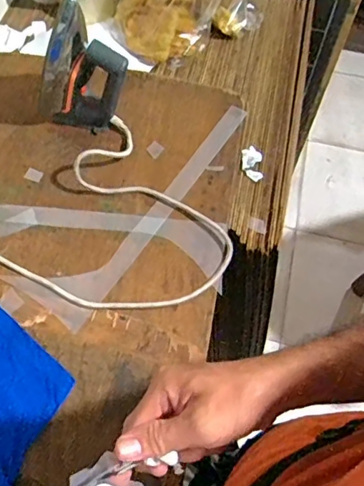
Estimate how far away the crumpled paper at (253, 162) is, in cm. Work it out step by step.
Edges: (252, 145), (253, 182)
True size ≈ 5.9 cm
Apparent size = √((253 − 252)² + (182 − 145)²) = 37 px
Focal length ≈ 500 px
Depth = focal length × true size ÷ apparent size = 500 × 5.9 ÷ 37 = 79.7 cm
